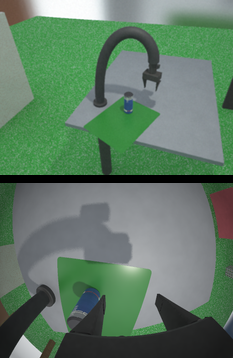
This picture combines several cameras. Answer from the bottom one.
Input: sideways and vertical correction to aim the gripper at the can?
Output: 9.1 centimetres left, then 5.8 centimetres down
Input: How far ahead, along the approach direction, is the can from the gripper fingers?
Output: 5.8 centimetres
